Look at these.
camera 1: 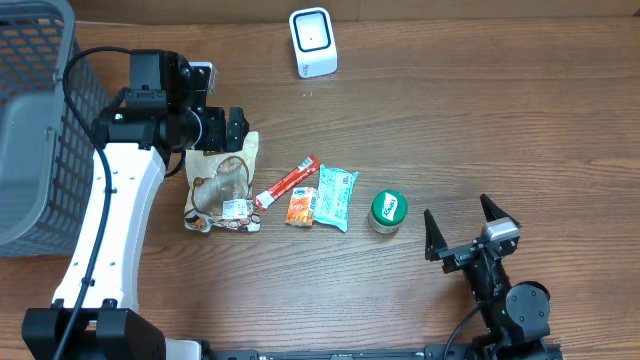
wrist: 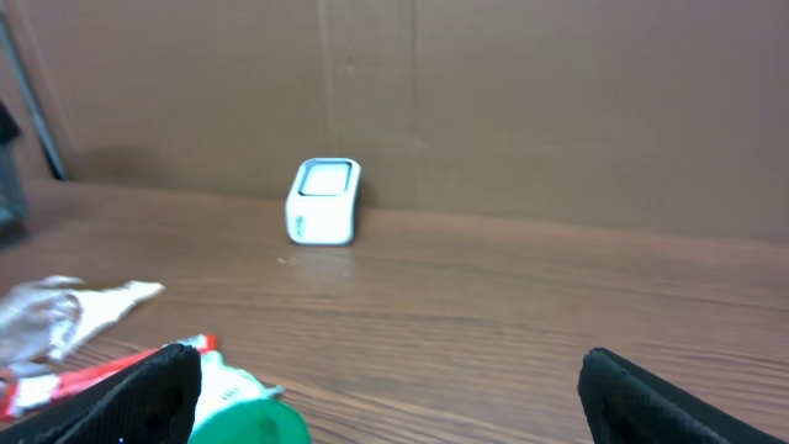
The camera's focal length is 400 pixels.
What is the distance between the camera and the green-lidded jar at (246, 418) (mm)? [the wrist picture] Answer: 206 mm.
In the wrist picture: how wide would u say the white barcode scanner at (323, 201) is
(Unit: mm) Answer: 101 mm.
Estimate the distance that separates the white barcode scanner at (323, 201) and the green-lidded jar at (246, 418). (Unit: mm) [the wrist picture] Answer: 359 mm.
